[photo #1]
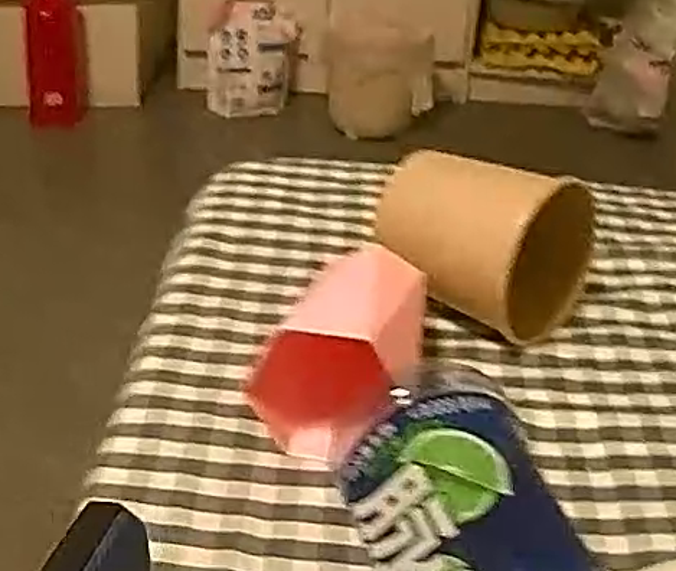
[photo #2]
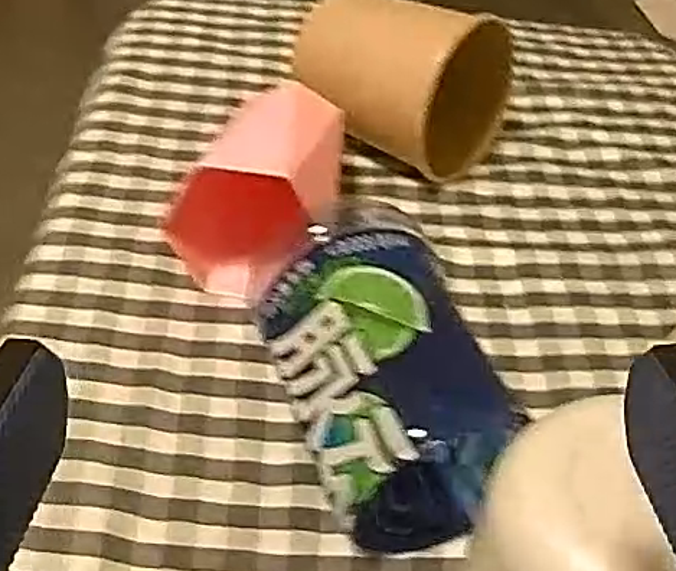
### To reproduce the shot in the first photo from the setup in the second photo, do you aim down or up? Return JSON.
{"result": "up"}

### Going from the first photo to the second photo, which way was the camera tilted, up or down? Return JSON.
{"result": "down"}

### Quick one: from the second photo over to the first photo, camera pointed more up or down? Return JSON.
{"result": "up"}

